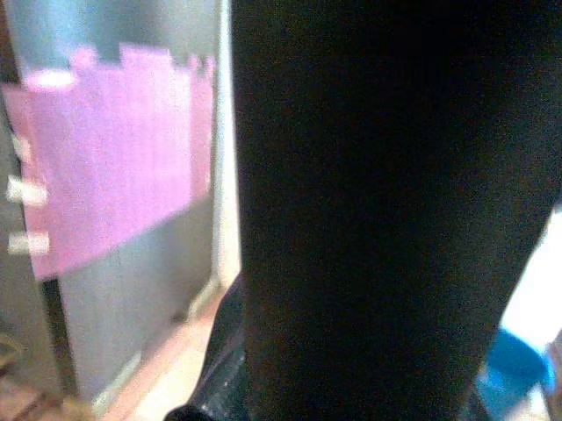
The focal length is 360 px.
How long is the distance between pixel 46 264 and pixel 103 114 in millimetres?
282

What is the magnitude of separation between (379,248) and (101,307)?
2.783 ft

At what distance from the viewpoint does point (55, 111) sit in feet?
1.830

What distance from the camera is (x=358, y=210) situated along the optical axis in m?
0.062

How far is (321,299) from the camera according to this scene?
6.7cm

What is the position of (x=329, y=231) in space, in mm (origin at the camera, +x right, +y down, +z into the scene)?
(9, 5, 64)

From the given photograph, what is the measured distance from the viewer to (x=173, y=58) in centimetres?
79.1

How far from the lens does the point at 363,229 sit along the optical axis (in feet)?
0.207

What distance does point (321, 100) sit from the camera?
61 mm

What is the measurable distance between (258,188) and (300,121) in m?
0.014

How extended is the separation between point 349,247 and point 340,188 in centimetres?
1.1

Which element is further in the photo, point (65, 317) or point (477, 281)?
point (65, 317)

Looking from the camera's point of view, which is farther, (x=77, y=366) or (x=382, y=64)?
(x=77, y=366)

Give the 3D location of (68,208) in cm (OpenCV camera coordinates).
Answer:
(-37.0, 0.4, 62.2)

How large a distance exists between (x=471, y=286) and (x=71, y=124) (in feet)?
2.178

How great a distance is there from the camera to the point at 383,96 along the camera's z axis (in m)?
0.058

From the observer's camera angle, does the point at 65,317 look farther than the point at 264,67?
Yes

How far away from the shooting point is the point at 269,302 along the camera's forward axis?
0.233 ft

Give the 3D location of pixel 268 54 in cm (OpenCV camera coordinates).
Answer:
(-0.2, -2.6, 6.1)

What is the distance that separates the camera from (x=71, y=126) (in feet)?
1.934
